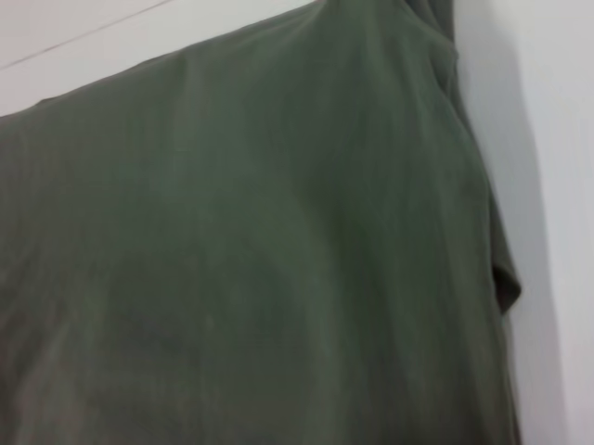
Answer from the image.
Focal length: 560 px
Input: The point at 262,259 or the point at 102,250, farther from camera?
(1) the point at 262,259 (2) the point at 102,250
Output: (2) the point at 102,250
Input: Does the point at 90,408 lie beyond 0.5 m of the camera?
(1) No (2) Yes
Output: (1) No
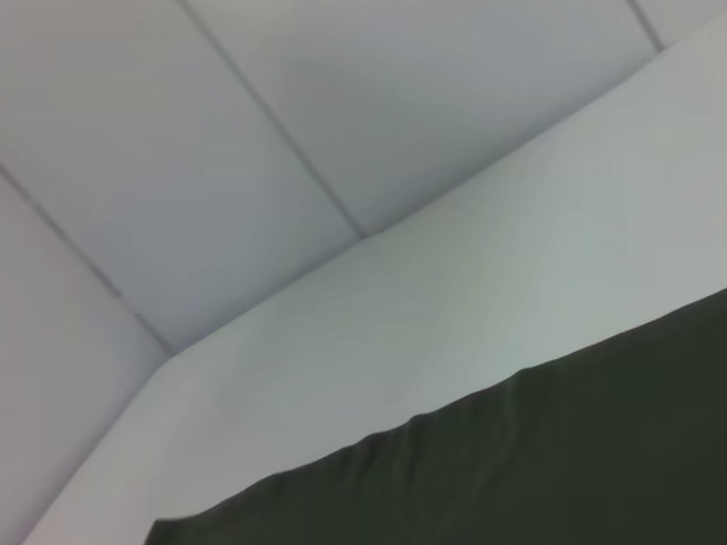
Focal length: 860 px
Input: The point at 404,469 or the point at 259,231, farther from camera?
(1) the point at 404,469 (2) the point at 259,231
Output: (2) the point at 259,231
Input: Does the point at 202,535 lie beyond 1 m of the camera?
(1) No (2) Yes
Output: (1) No
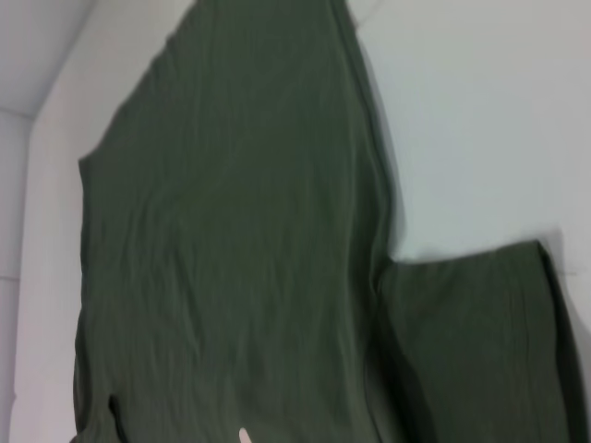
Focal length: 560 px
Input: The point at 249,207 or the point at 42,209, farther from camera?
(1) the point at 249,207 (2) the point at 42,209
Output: (2) the point at 42,209
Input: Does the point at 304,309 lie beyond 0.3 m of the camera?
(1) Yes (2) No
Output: (1) Yes
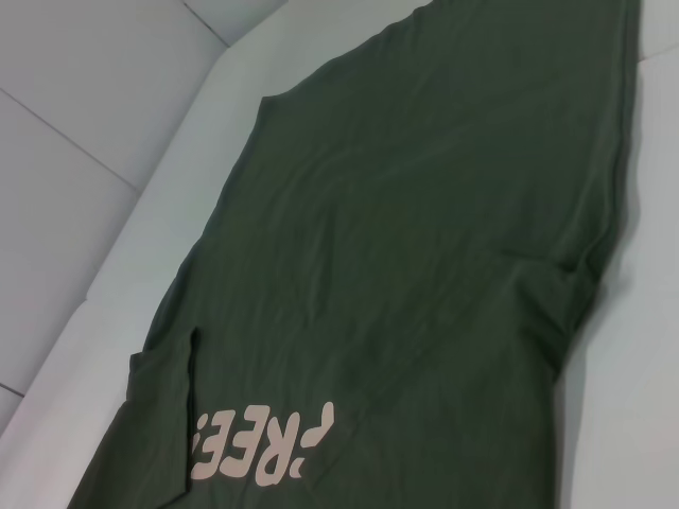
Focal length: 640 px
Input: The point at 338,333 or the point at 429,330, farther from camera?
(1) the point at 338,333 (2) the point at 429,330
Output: (1) the point at 338,333
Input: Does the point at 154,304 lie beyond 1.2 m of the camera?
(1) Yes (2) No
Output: (2) No
